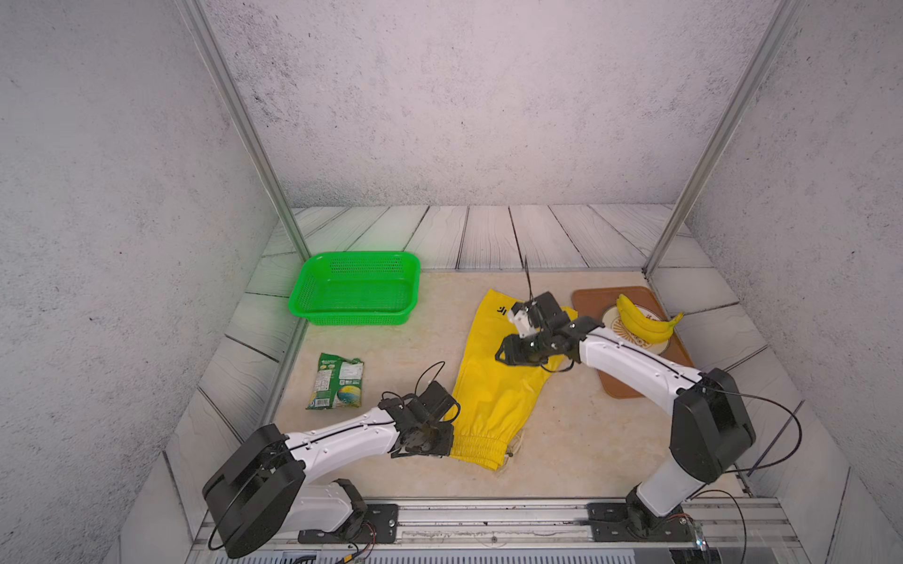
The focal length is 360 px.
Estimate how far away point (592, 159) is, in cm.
96.9
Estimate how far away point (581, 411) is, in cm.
90.7
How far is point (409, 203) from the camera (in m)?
1.07
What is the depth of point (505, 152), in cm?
95.7
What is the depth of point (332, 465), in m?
0.49
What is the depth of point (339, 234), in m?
1.16
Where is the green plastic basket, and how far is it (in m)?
(329, 288), 1.180 m
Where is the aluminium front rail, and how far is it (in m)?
(471, 533), 0.735 m
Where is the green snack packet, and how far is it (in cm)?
(339, 381), 93.6 cm
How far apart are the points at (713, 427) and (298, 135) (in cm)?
105.5
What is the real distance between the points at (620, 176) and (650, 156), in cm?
8.5
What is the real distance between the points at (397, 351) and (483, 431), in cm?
35.0
